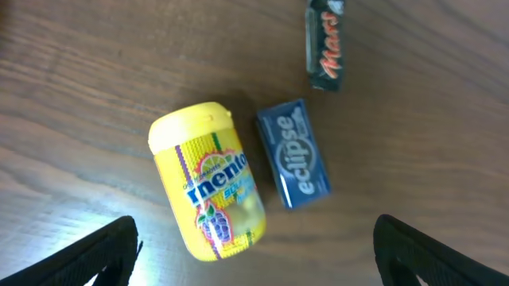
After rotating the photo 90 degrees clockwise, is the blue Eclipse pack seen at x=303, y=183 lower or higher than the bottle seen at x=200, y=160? lower
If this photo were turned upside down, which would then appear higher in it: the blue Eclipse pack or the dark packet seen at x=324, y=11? the blue Eclipse pack
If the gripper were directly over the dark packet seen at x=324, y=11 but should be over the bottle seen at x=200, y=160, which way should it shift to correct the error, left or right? left
